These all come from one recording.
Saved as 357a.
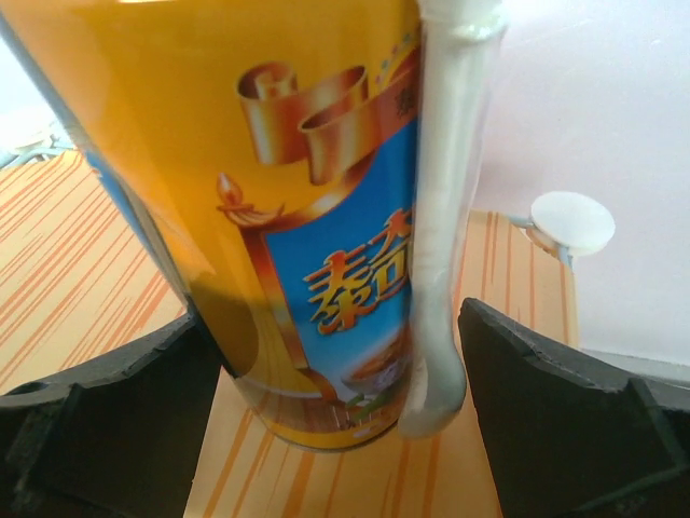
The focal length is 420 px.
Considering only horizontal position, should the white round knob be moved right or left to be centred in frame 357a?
left
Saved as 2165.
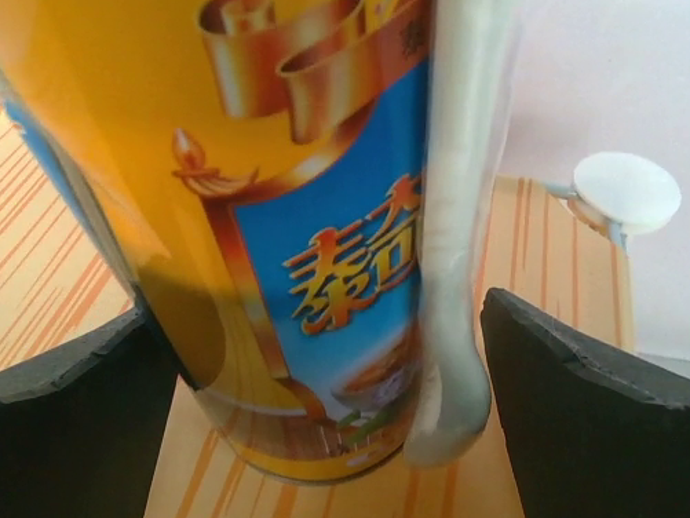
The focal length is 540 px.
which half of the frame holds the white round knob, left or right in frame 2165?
right
